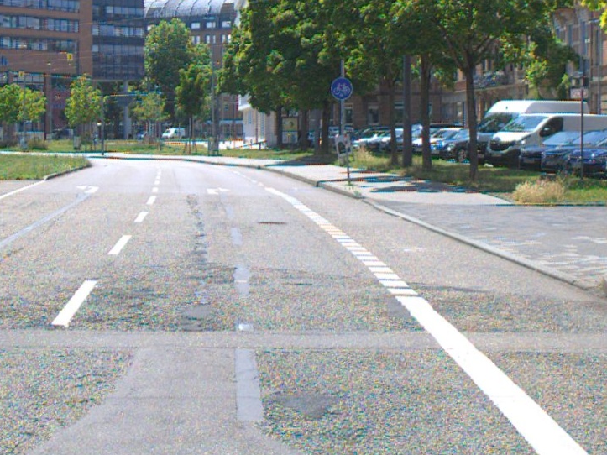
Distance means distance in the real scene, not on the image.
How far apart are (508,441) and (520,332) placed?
12.4 ft

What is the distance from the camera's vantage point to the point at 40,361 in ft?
29.7

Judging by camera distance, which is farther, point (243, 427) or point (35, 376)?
point (35, 376)

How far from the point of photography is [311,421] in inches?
288

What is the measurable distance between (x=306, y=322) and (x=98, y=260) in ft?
16.8

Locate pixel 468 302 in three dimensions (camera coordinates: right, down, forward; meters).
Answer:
(1.52, 0.65, 12.67)

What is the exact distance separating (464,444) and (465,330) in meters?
3.89

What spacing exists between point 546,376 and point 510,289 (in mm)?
4929

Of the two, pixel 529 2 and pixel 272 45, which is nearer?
pixel 529 2

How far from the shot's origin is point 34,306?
11.7 meters

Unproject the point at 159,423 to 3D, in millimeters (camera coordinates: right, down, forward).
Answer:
(-768, 987, 7228)

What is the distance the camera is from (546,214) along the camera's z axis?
81.3ft

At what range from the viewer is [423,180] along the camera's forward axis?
119ft

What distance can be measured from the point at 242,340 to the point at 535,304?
373cm

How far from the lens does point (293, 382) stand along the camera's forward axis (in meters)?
8.47

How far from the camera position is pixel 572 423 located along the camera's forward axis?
743cm

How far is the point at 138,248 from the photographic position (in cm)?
1727

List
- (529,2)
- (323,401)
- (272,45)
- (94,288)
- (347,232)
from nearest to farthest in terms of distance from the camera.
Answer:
(323,401) → (94,288) → (347,232) → (529,2) → (272,45)

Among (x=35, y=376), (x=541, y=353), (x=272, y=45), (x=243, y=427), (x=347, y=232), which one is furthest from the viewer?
(x=272, y=45)

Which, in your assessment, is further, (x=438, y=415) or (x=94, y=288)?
(x=94, y=288)

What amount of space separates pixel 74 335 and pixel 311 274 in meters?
4.94

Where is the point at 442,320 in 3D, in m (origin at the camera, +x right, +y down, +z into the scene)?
(1.15, 0.73, 11.34)

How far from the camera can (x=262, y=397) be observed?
316 inches
